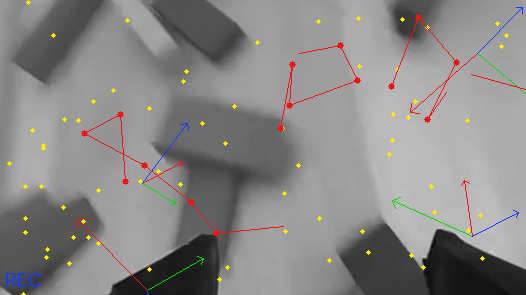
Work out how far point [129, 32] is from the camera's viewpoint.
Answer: Approx. 31.7 centimeters
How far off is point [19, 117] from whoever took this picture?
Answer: Approx. 33.0 centimeters
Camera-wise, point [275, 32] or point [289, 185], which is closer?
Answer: Point [289, 185]
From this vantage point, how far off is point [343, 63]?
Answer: Approx. 24.3 centimeters
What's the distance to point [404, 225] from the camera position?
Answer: Approx. 20.0 centimeters
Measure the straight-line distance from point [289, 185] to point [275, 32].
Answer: Approx. 9.4 centimeters
